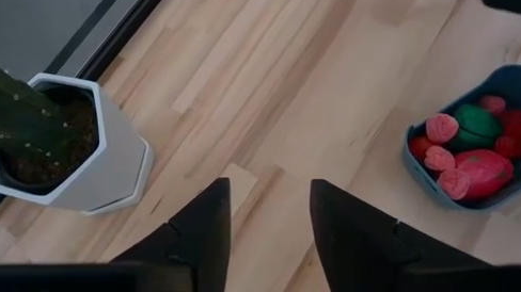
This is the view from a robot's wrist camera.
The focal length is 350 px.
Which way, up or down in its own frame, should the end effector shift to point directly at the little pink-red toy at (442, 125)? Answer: Down.
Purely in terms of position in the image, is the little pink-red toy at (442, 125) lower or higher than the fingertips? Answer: Higher.
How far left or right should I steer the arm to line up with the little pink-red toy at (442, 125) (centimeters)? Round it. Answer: 20 centimetres to the right.
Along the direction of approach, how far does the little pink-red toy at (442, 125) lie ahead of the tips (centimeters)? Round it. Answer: 24 centimetres.
